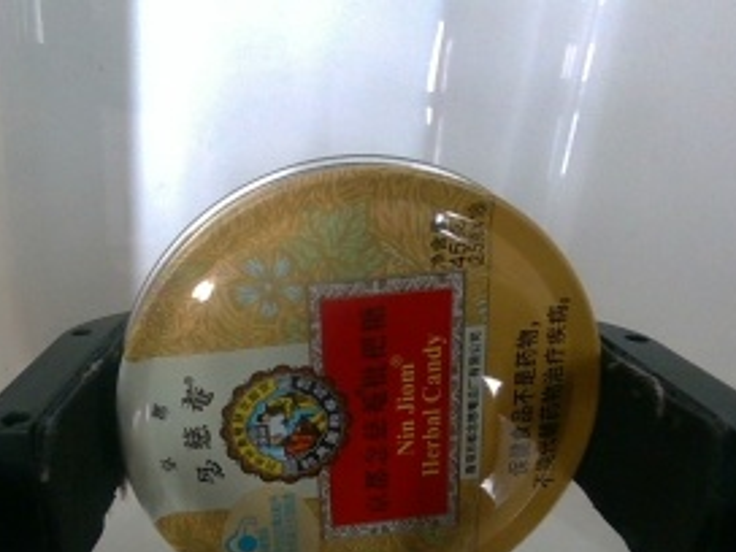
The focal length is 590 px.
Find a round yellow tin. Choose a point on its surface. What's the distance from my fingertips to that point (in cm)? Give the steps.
Where the fingertips would meet: pixel (335, 358), depth ≈ 11.2 cm
Round yellow tin: pixel (358, 377), depth ≈ 7.9 cm
Ahead = object depth − fingertip depth = 7.9 − 11.2 = -3.3 cm
Right of the fingertips ≈ 0.0 cm
Down from the fingertips ≈ 0.1 cm
Distance = √(ahead² + right² + down²) = √((-3.3)² + 0.0² + 0.1²) = 3.3 cm
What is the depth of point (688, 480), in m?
0.072
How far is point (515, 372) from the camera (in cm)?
8.2
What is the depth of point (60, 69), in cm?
14.4
